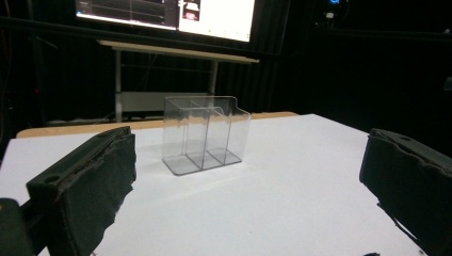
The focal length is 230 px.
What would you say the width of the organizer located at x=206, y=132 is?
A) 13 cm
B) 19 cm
A)

